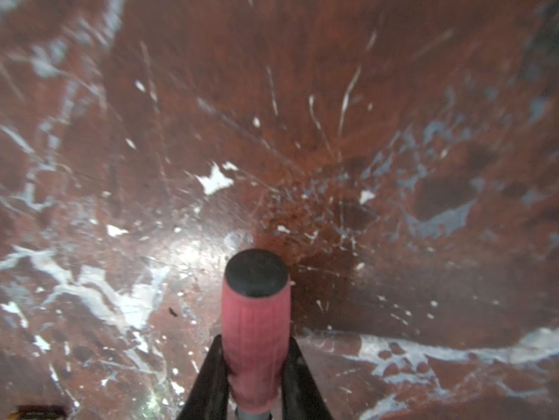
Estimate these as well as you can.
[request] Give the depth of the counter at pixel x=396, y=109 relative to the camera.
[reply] Roughly 7.4 cm.
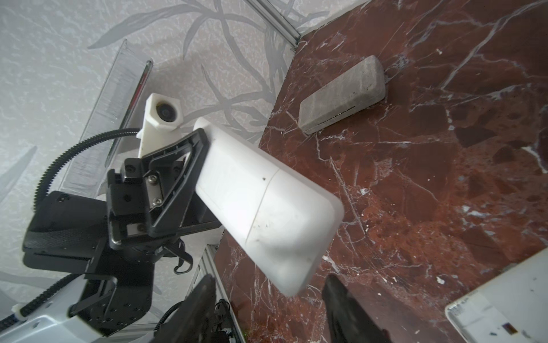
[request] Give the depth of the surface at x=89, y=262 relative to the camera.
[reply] Roughly 20.1 cm.
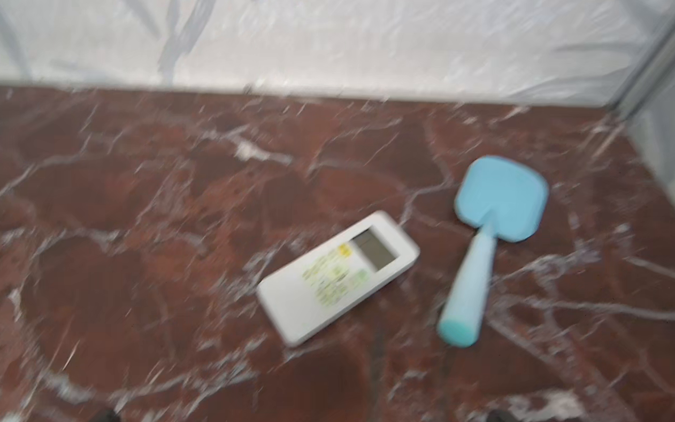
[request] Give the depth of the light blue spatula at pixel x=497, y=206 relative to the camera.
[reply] Roughly 35.6 cm.
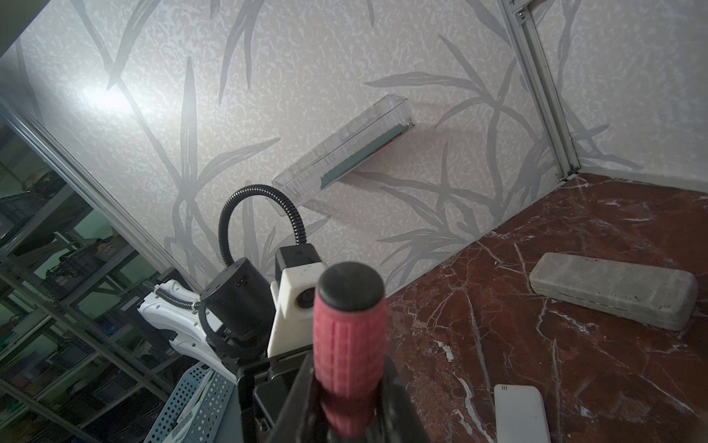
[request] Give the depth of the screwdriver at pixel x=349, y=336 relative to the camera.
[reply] Roughly 6.9 cm.
